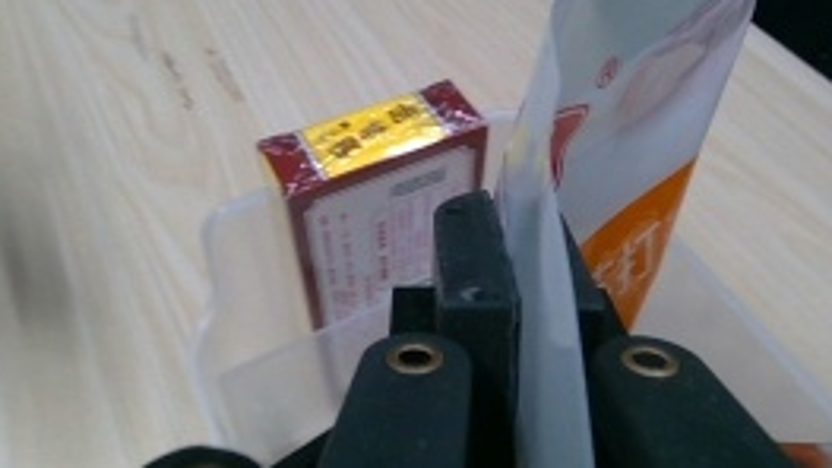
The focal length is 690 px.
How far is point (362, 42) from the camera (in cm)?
41.3
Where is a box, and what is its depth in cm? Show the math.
Pixel: (381, 162)
Edges: (293, 232), (483, 171)
Span in pixels = √((483 - 293)² + (232 - 171)²) = 200 px
Physical span ≈ 5.7 cm
Distance from the camera = focal length × physical span / span in pixels = 690 × 5.7 / 200 = 19.7 cm
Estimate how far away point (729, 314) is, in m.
0.200
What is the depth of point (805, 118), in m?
0.386
